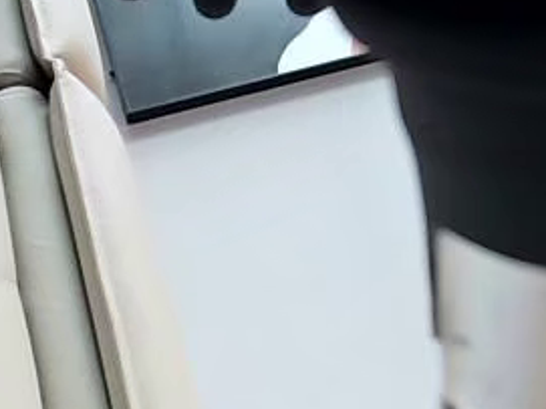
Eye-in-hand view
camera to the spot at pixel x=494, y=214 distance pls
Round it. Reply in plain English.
Depth: 3 inches.

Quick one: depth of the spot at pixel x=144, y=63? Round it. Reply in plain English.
32 inches from the camera.

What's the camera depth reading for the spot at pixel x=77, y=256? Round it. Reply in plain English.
About 19 inches from the camera.

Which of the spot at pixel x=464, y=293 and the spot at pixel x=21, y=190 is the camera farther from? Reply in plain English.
The spot at pixel x=21, y=190 sits farther back.

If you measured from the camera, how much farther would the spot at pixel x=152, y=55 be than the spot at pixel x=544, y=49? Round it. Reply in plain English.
The spot at pixel x=152, y=55 is farther by 30 inches.

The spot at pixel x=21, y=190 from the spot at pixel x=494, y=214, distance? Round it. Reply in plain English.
Estimated: 19 inches.

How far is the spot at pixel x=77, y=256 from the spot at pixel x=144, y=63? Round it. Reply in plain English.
Straight line: 16 inches.

